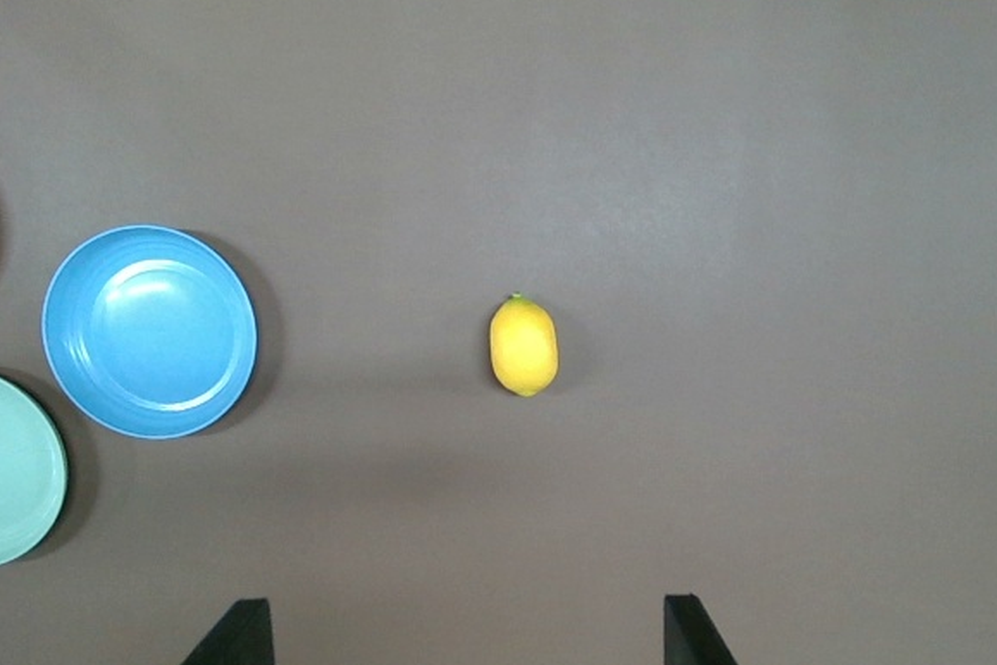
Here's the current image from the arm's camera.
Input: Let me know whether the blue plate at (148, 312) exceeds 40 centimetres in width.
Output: no
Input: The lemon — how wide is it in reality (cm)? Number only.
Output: 5.7
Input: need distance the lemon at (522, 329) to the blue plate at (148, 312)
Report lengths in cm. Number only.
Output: 35.7
